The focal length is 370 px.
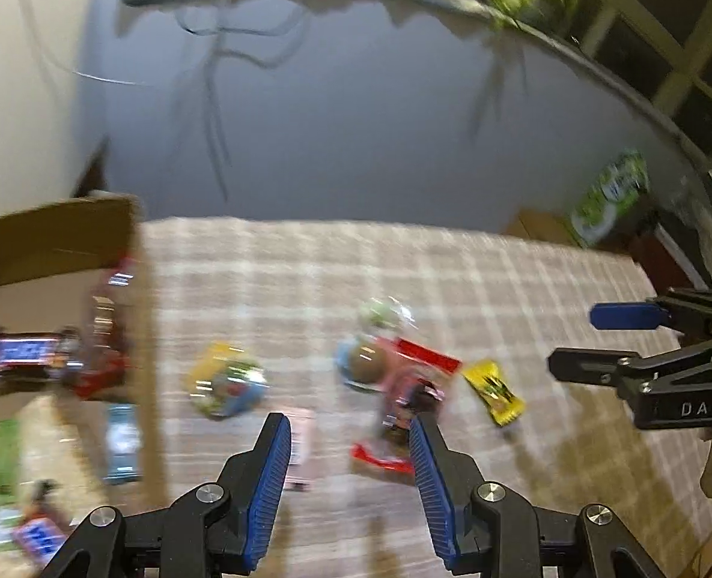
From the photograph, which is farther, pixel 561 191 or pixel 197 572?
pixel 561 191

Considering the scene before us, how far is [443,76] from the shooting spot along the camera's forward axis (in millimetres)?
570

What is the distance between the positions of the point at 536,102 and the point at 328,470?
0.757 metres

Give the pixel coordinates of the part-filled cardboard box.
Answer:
[141,265]

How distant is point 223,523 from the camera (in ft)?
0.202

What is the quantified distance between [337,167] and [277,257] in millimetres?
487

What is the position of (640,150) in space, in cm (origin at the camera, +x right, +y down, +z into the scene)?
(75.5, -39.6, 72.3)

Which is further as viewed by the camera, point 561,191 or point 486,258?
point 561,191

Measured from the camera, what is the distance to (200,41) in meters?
0.442

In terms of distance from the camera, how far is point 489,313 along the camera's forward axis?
29.3cm

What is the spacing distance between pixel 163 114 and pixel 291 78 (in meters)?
0.227

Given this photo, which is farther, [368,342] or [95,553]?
[368,342]

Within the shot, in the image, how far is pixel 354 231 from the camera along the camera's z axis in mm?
306

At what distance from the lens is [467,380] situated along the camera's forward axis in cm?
24.6

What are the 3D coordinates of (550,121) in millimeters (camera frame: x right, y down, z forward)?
(414, -372, 660)

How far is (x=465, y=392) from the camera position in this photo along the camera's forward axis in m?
0.240

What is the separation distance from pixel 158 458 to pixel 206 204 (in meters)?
0.644

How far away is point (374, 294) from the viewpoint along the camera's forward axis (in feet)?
0.886
